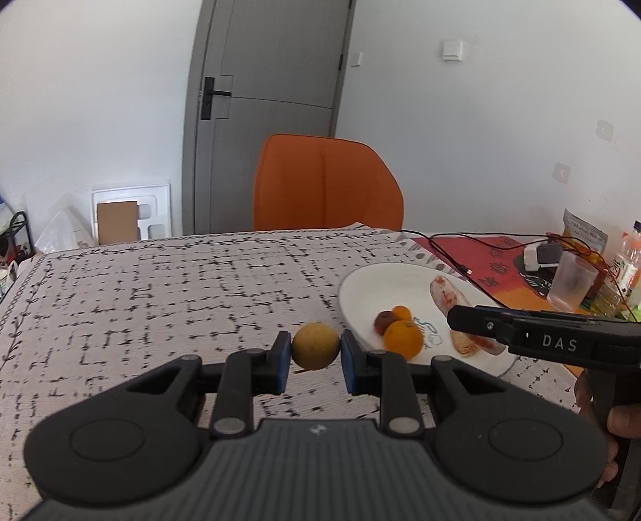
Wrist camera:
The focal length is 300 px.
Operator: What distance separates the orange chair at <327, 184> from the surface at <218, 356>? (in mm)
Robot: 668mm.
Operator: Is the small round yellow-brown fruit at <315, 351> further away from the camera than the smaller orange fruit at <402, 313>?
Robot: No.
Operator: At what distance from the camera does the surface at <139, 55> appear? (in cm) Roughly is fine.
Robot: 100cm.
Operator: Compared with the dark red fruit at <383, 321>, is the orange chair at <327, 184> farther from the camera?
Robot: Yes.
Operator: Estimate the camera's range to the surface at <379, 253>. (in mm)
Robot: 478mm.
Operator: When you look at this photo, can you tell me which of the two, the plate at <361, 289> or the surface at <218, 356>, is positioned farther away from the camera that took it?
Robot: The plate at <361, 289>.
